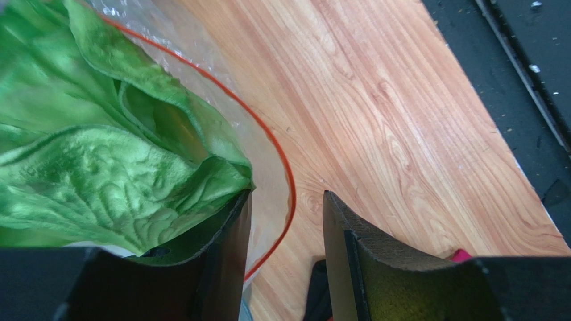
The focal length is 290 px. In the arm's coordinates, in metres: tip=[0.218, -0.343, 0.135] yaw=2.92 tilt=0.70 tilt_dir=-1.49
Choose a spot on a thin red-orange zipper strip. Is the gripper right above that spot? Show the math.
Thin red-orange zipper strip: at (292, 191)
Spot straight below the gripper: (321, 156)
Error right in the picture ≈ -0.028 m
Error up in the picture ≈ -0.035 m
Picture right, in the arm's axes = (cos(yaw), sin(yaw)) = (cos(2.92), sin(2.92)) = (-0.976, 0.220)
Picture up, in the arm's axes = (-sin(yaw), cos(yaw)) = (-0.220, -0.976)
Move = error right × picture right + error up × picture up = -0.028 × (-0.976, 0.220) + (-0.035) × (-0.220, -0.976) = (0.035, 0.028) m
Target = tip + move = (0.218, -0.343) + (0.035, 0.028) = (0.253, -0.315) m
Distance to move = √(0.035² + 0.028²) = 0.045 m
Lined up (within 0.02 m)? 0.045 ≥ 0.02, so no
